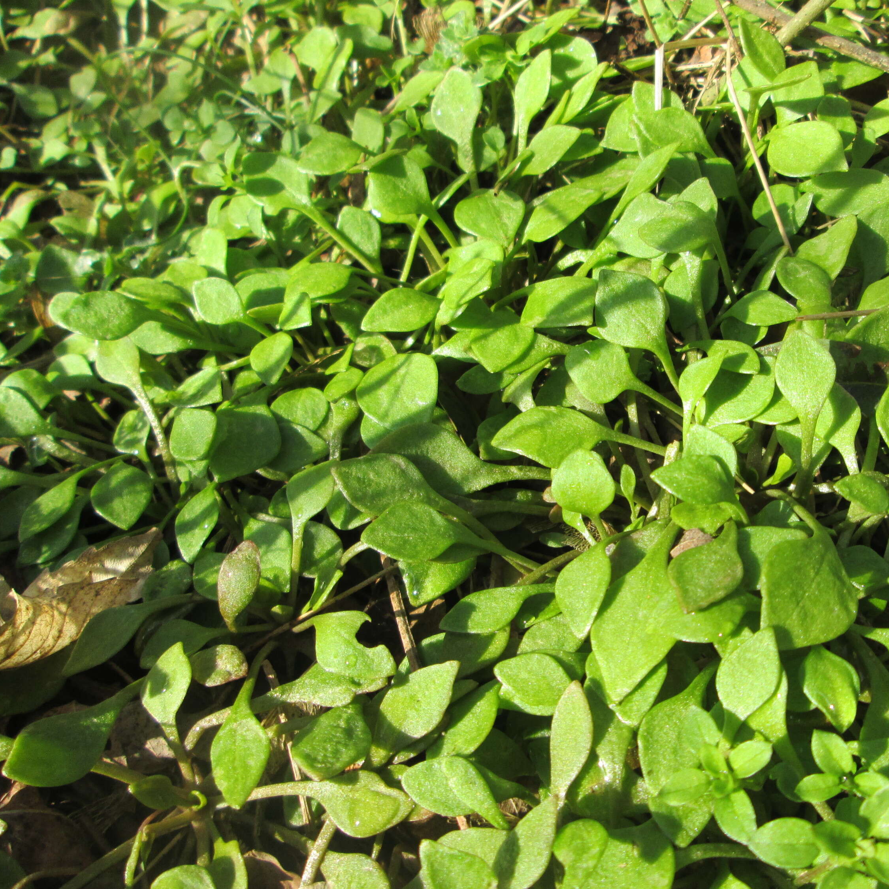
* **camera-to-dead twig at pixel x=400, y=615 distance (metres):** 0.26
* **viewer distance to the green leaf at pixel x=623, y=627 (metres):** 0.22
